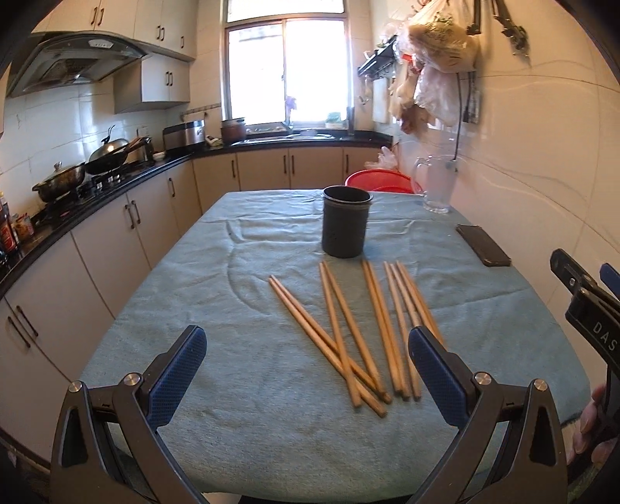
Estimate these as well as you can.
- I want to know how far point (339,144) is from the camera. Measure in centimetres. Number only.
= 144.0
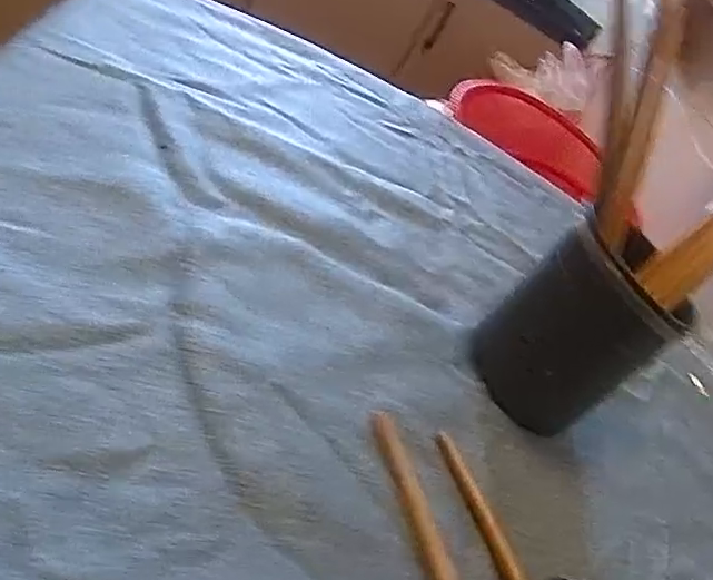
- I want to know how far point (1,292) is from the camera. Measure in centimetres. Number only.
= 22.2
